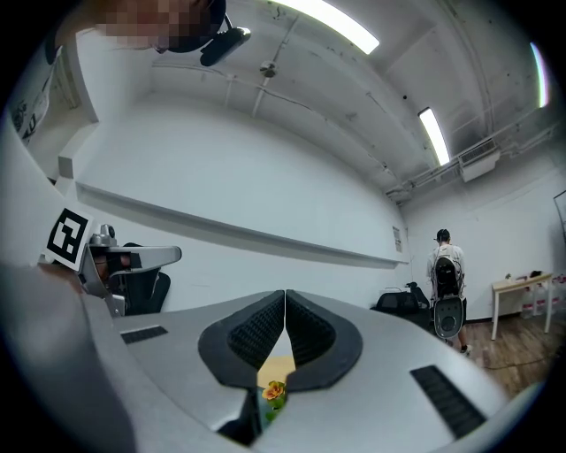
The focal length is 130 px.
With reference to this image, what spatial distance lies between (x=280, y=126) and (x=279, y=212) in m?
1.433

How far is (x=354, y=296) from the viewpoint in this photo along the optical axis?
5.091ft

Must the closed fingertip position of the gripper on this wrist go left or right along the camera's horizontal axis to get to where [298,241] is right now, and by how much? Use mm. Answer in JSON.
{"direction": "right", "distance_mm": 147}

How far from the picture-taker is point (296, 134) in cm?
183.0

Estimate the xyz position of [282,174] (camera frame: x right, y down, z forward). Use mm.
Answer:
(-21, -550, 1433)

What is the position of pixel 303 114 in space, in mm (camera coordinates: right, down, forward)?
(270, -1530, 1544)

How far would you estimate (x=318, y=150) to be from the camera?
76.06 inches

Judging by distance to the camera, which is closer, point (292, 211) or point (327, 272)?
point (292, 211)

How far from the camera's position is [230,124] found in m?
1.349

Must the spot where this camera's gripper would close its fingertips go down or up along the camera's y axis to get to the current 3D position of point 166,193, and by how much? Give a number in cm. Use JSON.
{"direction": "up", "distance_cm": 30.3}

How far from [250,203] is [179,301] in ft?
3.326

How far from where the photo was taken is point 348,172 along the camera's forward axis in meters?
2.143

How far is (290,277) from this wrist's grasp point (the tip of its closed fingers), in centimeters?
125.1

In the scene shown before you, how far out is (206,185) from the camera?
1.030m

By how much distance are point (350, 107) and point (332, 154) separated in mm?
813

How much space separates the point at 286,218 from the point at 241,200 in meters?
0.452

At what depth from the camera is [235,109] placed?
1465 millimetres

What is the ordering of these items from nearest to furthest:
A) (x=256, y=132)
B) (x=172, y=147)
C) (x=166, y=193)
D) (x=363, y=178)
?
(x=166, y=193), (x=172, y=147), (x=256, y=132), (x=363, y=178)

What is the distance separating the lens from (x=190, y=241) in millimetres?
965

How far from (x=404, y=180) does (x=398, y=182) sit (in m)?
0.470

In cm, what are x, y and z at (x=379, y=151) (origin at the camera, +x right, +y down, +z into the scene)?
(179.0, -135.9, 200.5)

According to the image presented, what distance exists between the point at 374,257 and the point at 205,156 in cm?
256.0

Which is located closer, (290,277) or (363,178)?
(290,277)

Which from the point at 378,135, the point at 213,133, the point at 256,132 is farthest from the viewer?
the point at 378,135

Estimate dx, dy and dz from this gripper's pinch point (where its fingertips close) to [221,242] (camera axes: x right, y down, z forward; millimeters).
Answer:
(-536, 110, 975)

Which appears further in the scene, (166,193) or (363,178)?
(363,178)

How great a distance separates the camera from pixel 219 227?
1108 millimetres
